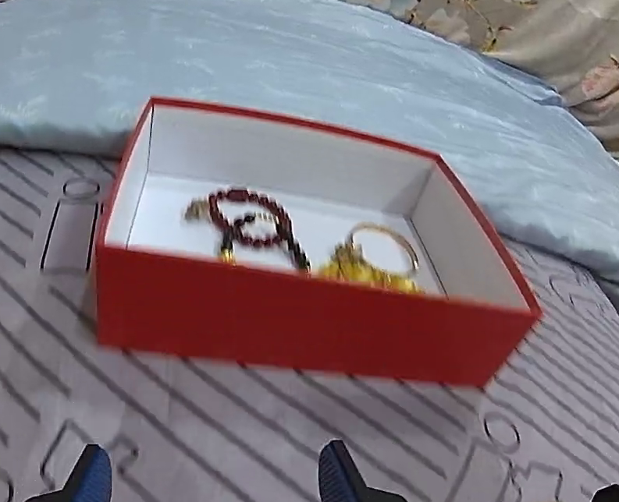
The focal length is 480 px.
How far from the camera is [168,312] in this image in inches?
8.08

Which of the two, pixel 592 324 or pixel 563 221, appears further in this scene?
pixel 563 221

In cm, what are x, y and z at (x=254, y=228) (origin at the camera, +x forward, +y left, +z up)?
(32.6, 3.7, 1.5)

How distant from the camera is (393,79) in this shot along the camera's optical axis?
0.680 meters

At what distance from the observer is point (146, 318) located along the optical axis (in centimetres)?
20.6

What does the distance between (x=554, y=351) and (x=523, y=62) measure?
102.4 centimetres

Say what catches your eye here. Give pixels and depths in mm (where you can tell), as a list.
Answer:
- gold bangle (382,245)
- red box (306,319): 217 mm
- pale blue quilt (289,78): 529 mm
- dark red bead bracelet (251,217)

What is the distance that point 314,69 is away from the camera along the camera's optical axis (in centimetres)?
59.2

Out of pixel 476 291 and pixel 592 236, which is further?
pixel 592 236

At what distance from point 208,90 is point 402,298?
30.7cm

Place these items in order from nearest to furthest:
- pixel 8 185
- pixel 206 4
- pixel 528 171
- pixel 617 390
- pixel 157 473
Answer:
1. pixel 157 473
2. pixel 8 185
3. pixel 617 390
4. pixel 528 171
5. pixel 206 4

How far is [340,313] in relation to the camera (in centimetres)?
21.6

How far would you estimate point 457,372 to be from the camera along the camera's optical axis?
0.259 meters

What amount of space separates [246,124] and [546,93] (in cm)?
107.7

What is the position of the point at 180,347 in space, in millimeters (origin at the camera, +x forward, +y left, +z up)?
(221, 61, -46)

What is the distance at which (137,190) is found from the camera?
309mm

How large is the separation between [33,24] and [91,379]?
1.828 feet

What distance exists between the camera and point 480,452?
23.4 centimetres
